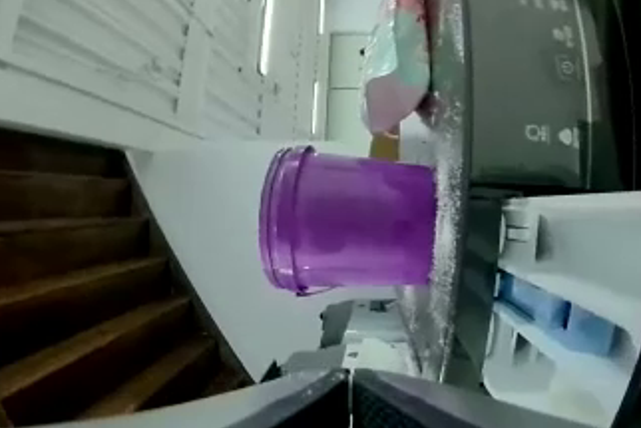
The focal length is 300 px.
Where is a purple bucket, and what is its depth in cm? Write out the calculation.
Pixel: (341, 221)
Opposite edges: (347, 158), (347, 285)
Apparent span = 285 - 158 = 127 px
Actual span ~ 13.0 cm
Distance from the camera = focal length * actual span / apparent span = 300 * 13.0 / 127 = 30.7 cm
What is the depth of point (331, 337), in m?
1.138
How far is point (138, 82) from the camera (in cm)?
174.8
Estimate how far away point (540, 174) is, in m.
0.189
